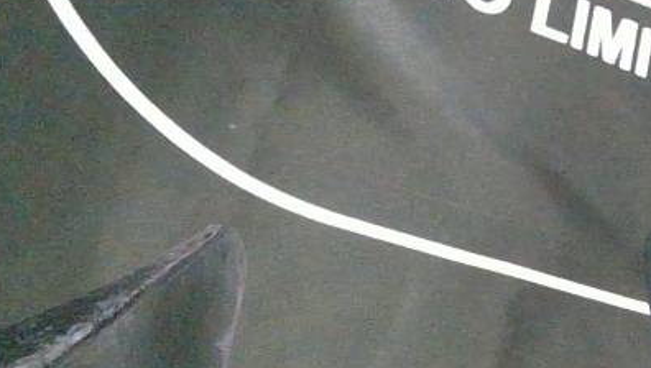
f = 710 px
Along the viewing direction, how far away is pixel (268, 362)? Around 0.233 metres
How far do you reckon pixel (166, 237) is from pixel (183, 212)? Around 0.009 metres
how far away is pixel (0, 4) from pixel (426, 43) Around 0.134 metres
how far is pixel (464, 196) from pixel (268, 362) in real life Around 0.088 metres
Give me the depth of pixel (166, 237). Around 0.229 metres
How far is pixel (183, 212) from me, looking through this camera? Around 0.230 metres
Report the depth value at pixel (464, 196). Around 0.254 metres
Can you tell how far pixel (411, 153) is from the camera? Around 0.250 metres
